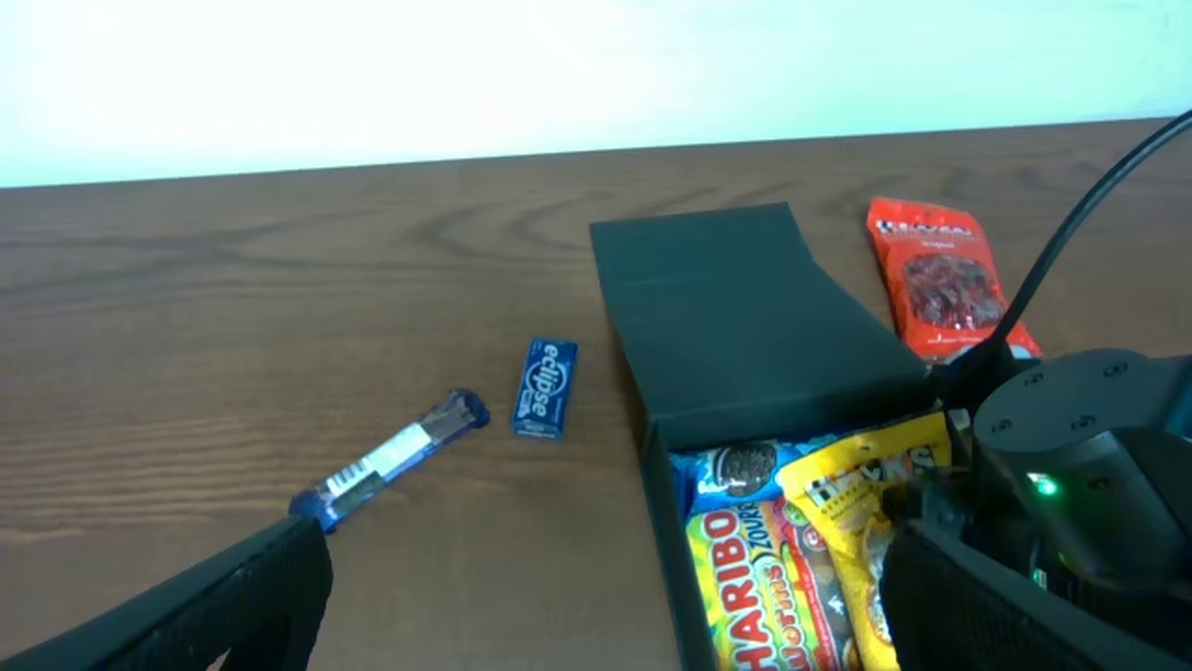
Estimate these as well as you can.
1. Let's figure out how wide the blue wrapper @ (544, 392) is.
3.7 centimeters
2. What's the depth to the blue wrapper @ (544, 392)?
45.8 centimeters
